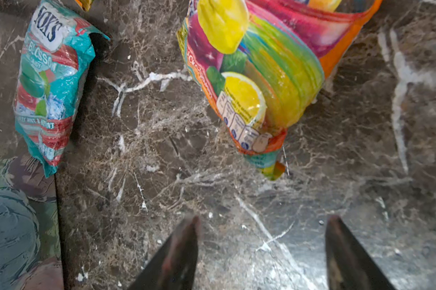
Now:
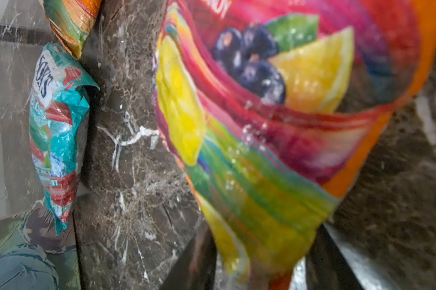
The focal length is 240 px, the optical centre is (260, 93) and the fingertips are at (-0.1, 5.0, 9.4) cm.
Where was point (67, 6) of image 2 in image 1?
out of view
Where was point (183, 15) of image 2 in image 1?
out of view
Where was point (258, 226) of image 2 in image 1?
[276, 82]
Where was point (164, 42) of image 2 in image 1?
out of view
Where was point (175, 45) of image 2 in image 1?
out of view
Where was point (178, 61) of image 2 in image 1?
out of view
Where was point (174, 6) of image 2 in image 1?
out of view
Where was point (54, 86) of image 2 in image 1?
[65, 31]
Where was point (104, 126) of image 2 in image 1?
[105, 77]
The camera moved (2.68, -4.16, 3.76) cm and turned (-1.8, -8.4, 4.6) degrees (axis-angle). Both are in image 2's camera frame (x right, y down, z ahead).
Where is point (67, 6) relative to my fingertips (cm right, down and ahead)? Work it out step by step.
Same point in image 1: out of view, so can't triangulate
Depth ≈ 21.4 cm
Right of the camera ≈ -17.3 cm
Down from the camera ≈ -7.2 cm
Offset = (right, down, depth) - fingertips = (-17.3, -7.2, 21.4) - (-0.1, 5.0, 9.4) = (-17.2, -12.2, 12.0) cm
Is that point where the fingertips would close? no
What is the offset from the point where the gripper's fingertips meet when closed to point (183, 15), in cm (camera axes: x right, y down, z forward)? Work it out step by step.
Same point in image 1: out of view, so can't triangulate
Depth ≈ 7.8 cm
Right of the camera ≈ -2.5 cm
Down from the camera ≈ -2.3 cm
Offset = (right, down, depth) - fingertips = (-2.5, -2.3, 7.8) - (-0.1, 5.0, 9.4) = (-2.4, -7.3, -1.6) cm
Is that point where the fingertips would close? no
